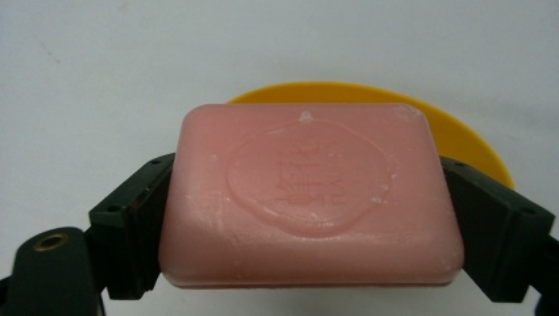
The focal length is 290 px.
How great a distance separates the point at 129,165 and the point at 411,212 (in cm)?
18.5

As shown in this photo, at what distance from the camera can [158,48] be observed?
0.221m

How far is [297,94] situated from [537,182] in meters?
0.138

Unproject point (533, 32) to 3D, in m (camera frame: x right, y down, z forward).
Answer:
(0.157, -0.077, 0.176)

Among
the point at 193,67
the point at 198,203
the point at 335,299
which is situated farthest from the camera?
the point at 193,67

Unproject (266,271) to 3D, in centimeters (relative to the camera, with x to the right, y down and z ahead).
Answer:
(-0.3, 2.6, 6.5)

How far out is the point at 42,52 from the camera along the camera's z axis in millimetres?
241

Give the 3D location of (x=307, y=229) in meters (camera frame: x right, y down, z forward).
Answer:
(0.007, 0.017, 0.066)

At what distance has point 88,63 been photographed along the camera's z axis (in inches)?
8.99

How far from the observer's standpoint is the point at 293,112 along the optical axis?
0.083 m

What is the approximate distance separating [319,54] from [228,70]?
0.065 meters

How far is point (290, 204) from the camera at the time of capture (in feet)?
0.227

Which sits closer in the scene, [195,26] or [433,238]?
[433,238]

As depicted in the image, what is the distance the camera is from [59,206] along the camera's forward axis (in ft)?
0.642

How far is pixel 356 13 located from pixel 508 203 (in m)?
0.175

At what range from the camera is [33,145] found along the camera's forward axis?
21.4cm

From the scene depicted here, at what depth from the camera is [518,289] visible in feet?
0.218

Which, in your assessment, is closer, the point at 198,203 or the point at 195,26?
the point at 198,203

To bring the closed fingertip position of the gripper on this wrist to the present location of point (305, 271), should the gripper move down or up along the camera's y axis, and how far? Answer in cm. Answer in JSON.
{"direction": "down", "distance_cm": 1.9}

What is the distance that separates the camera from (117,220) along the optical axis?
6.2cm

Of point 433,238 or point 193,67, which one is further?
point 193,67

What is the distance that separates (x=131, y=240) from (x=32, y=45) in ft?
0.916

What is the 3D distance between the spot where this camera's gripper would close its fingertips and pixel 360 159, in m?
0.040

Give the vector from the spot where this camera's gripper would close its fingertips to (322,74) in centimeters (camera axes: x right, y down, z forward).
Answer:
(2.0, -6.2, 7.9)

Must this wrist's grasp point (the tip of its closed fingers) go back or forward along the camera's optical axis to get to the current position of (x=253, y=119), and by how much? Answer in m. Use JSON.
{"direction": "back", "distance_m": 0.030}

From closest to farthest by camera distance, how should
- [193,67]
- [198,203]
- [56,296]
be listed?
1. [56,296]
2. [198,203]
3. [193,67]

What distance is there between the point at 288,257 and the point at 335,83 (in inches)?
3.37
